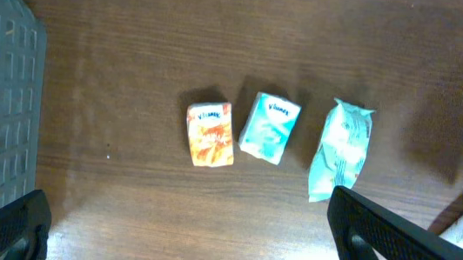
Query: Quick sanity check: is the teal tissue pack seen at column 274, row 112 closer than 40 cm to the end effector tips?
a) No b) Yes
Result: b
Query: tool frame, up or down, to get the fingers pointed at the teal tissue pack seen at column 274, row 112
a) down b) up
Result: a
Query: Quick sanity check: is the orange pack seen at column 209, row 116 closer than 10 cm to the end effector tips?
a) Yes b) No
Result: b
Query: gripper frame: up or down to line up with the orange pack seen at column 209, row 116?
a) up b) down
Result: b
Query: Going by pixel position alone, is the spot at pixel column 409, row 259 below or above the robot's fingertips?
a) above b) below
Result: b
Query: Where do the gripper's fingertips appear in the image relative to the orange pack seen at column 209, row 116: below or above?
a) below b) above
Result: a
